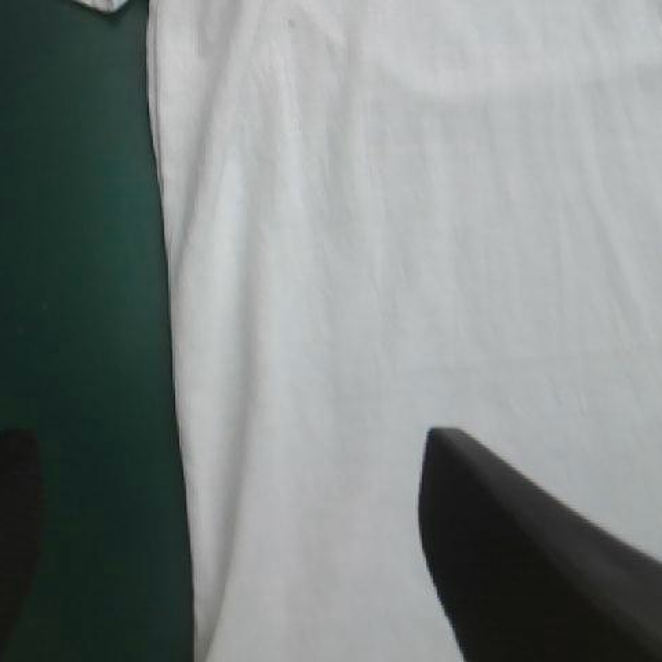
How far does the TCP still need to travel forward to reach the level of the T-shirt at (415,305)? [inches] No need to be exact. Just the number.
7
To grab the T-shirt at (415,305), do I steer left or right?
right
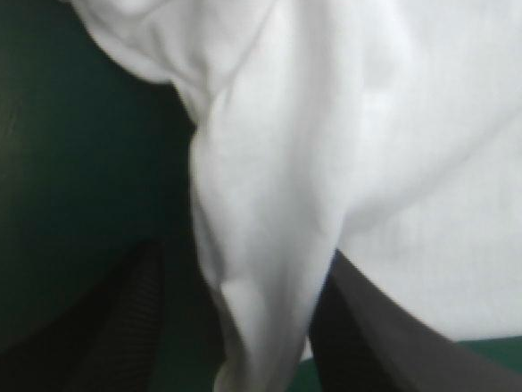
To grab the T-shirt at (379,97), do I steer left or right?
right
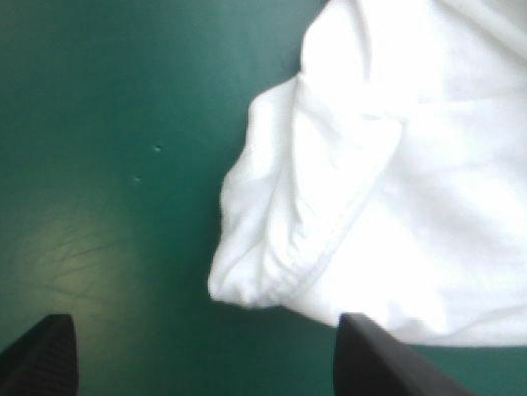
To grab the T-shirt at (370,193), do I steer left or right?
right
